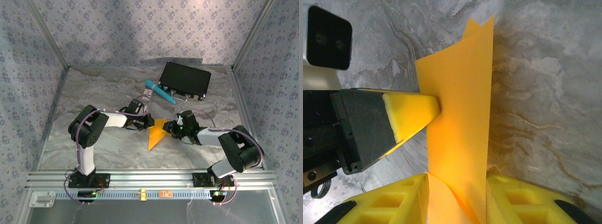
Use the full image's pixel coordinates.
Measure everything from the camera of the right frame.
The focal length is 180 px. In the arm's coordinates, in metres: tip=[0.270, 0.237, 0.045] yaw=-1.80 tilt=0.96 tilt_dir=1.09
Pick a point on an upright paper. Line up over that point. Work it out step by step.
Upright paper: at (459, 93)
Where the gripper would land: (493, 163)
Offset right in the picture: about -0.028 m
Offset up in the picture: about 0.040 m
Picture right, in the arm's axes = (cos(yaw), sin(yaw)) = (cos(-1.80), sin(-1.80)) = (-0.227, -0.974)
Picture up, in the arm's axes = (-sin(yaw), cos(yaw)) = (0.974, -0.227)
Move = offset right * picture right + offset up * picture up = -0.028 * (-0.227, -0.974) + 0.040 * (0.974, -0.227) = (0.045, 0.018) m
Goal = tip + move = (0.270, 0.237) + (0.045, 0.018) = (0.315, 0.255) m
Distance to move = sqrt(0.045^2 + 0.018^2) = 0.048 m
Lined up to begin with (within 0.02 m)? 0.048 >= 0.02, so no
